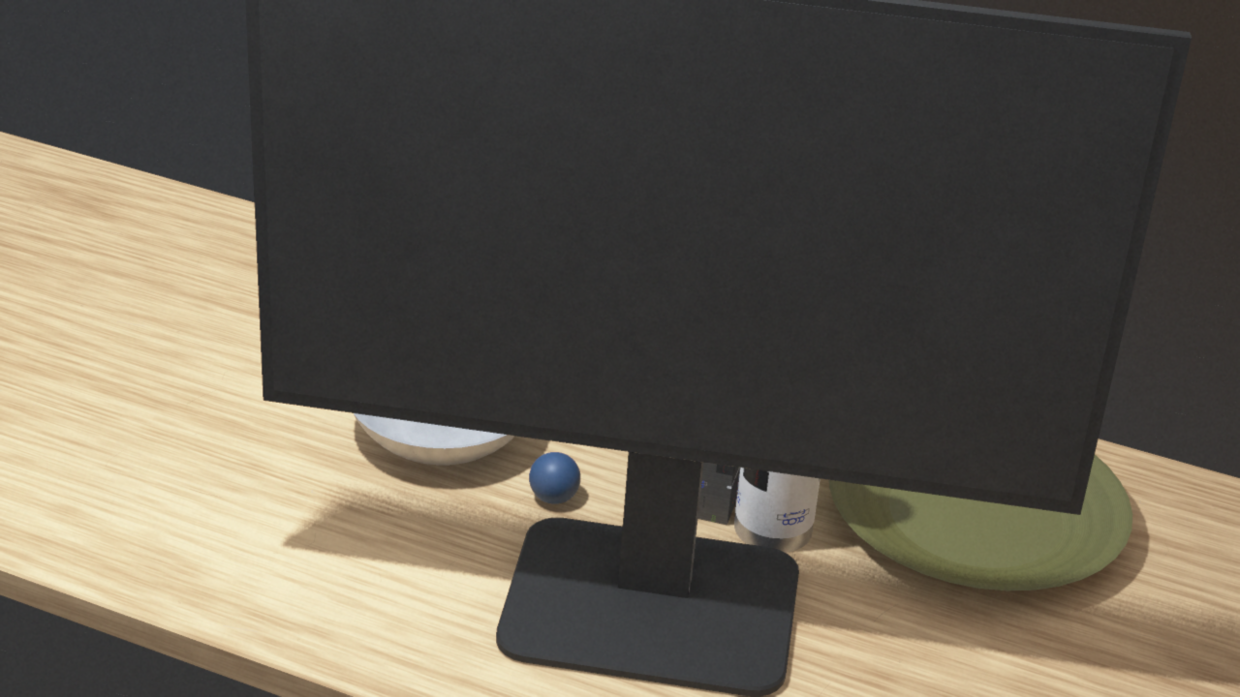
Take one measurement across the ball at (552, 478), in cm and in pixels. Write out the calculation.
True size ~ 4.2 cm
Opposite edges: (529, 478), (580, 478)
Size in pixels = 580 - 529 = 51 px
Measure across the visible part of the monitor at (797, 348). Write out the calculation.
True size ~ 61.3 cm
Opposite edges: (261, 348), (1118, 348)
Size in pixels = 1118 - 261 = 857 px
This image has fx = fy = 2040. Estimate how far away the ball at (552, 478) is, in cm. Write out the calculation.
Depth = focal length * true size / size in pixels = 2040 * 4.2 / 51 = 168.0 cm
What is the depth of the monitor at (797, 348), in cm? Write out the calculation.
Depth = focal length * true size / size in pixels = 2040 * 61.3 / 857 = 145.9 cm
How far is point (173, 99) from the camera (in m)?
3.679
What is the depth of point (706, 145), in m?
1.358
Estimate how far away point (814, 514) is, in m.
1.656
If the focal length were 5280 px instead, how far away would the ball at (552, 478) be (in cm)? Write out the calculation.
Depth = focal length * true size / size in pixels = 5280 * 4.2 / 51 = 434.8 cm
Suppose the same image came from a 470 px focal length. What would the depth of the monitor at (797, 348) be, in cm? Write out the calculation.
Depth = focal length * true size / size in pixels = 470 * 61.3 / 857 = 33.6 cm
